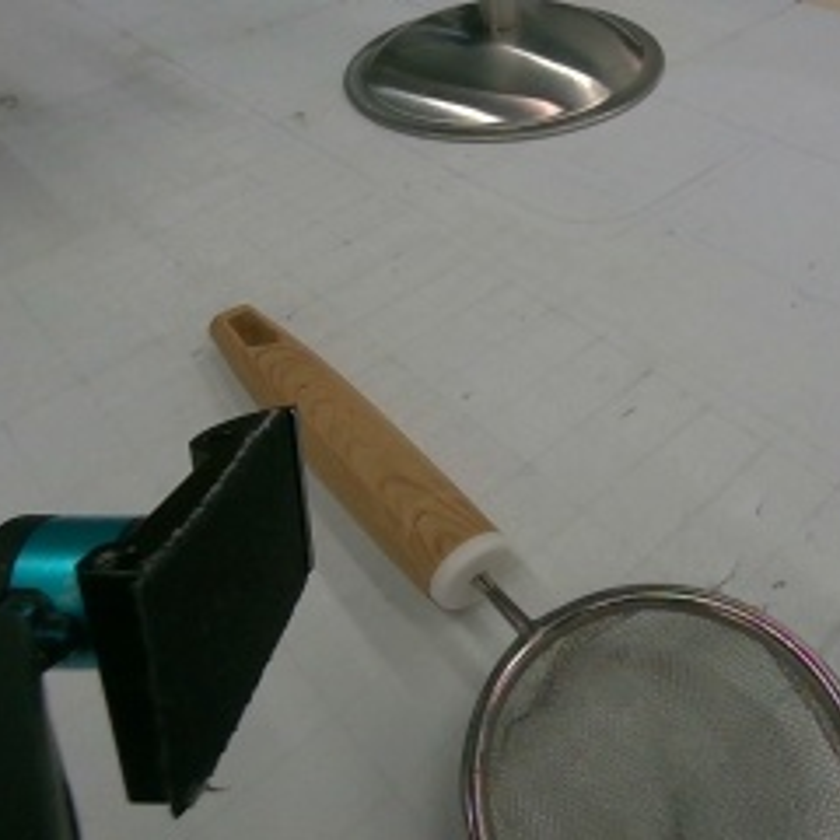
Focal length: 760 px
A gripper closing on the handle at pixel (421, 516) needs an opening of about 2cm.
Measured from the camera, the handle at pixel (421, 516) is 16cm away.
